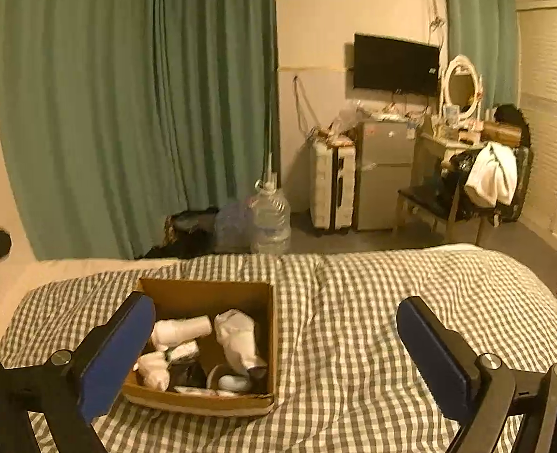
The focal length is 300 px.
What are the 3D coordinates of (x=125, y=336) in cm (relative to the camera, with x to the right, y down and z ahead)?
(-5.2, 3.8, 8.7)

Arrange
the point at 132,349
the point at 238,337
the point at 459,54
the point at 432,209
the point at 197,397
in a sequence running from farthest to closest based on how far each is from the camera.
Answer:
1. the point at 459,54
2. the point at 432,209
3. the point at 238,337
4. the point at 197,397
5. the point at 132,349

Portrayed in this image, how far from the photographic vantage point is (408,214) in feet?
7.11

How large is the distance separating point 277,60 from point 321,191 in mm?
1028

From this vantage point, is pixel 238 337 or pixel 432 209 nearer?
pixel 238 337

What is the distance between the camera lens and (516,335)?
1.387 feet

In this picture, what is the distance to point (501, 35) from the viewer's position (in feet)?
5.48

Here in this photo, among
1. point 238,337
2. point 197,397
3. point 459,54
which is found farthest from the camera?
point 459,54

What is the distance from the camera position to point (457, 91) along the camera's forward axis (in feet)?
6.50

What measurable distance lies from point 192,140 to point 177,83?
44.8cm

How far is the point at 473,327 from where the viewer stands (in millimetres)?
469

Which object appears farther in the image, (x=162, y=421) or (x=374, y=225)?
(x=374, y=225)

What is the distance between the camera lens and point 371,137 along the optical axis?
1866mm

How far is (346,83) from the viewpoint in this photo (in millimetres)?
2028

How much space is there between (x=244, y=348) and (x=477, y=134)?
7.661ft

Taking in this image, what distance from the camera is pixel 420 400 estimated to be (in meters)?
0.35

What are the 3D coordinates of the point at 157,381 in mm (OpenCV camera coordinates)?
(-173, 227, 364)

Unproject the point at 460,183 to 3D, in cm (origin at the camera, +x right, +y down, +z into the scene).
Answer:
(88.6, -19.5, 124.2)

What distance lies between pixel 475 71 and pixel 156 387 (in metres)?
2.86

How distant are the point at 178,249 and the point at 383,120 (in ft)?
5.37

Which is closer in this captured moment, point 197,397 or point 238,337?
point 197,397

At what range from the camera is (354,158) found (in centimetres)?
197.7

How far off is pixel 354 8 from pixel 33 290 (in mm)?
2493
